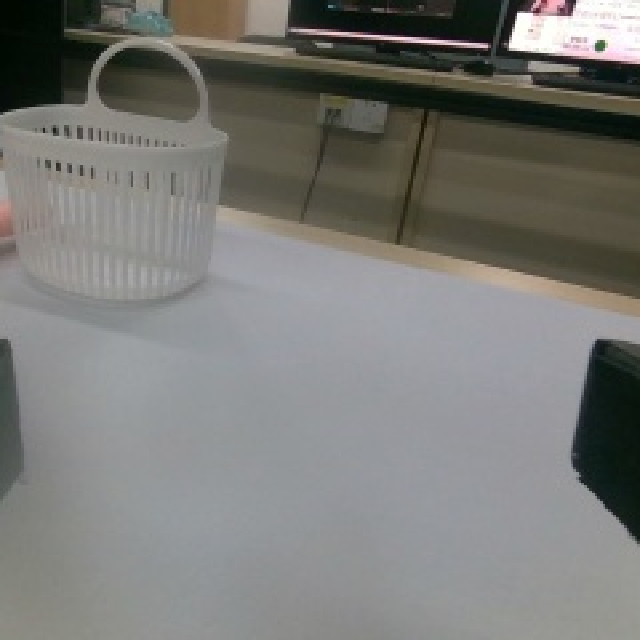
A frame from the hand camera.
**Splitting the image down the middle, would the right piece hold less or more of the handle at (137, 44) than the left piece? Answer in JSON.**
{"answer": "less"}

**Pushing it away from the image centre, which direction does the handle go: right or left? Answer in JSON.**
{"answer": "left"}

